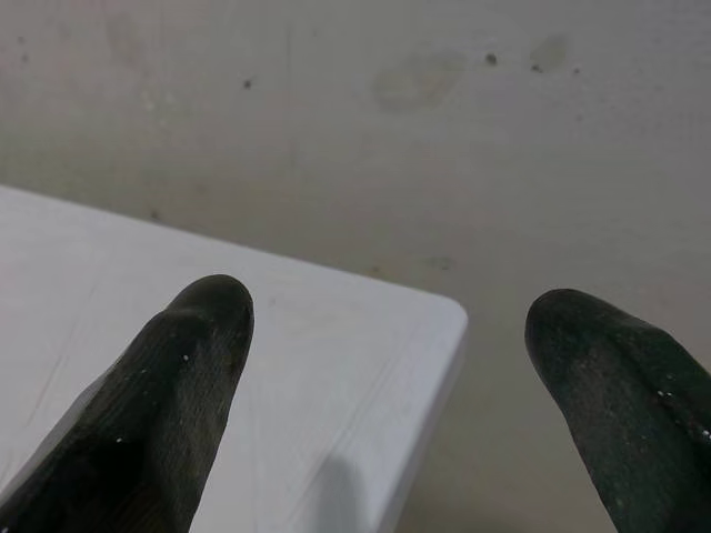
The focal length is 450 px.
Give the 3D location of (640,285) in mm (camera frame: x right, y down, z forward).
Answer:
(227, 15, 362)

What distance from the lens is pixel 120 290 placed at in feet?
1.08

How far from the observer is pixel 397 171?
0.41 meters

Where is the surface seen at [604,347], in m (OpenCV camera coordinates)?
(0.040, 0.013, 0.074)

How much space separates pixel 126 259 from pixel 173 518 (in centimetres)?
34.9

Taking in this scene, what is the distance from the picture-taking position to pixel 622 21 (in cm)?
29.6

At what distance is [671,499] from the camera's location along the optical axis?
61 mm

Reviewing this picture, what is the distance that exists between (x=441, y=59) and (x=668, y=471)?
13.87 inches

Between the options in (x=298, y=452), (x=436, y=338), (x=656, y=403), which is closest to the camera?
(x=656, y=403)

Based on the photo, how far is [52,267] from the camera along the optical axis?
36.0 cm

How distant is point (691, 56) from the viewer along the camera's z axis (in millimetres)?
289

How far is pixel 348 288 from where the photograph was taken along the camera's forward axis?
1.080 feet

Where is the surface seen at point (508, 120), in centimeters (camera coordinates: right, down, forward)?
(11.6, -11.6, 35.3)

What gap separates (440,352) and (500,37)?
237 mm

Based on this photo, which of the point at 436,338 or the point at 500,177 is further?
the point at 500,177

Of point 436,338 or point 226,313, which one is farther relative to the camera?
point 436,338

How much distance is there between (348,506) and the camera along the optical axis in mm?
187

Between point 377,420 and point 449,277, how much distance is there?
0.23 metres

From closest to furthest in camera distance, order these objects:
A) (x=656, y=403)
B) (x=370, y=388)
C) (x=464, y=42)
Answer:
(x=656, y=403) < (x=370, y=388) < (x=464, y=42)

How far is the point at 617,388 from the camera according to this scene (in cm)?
7.1

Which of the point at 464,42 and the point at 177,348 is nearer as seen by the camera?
the point at 177,348

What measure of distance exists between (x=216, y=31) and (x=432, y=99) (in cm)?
22.8
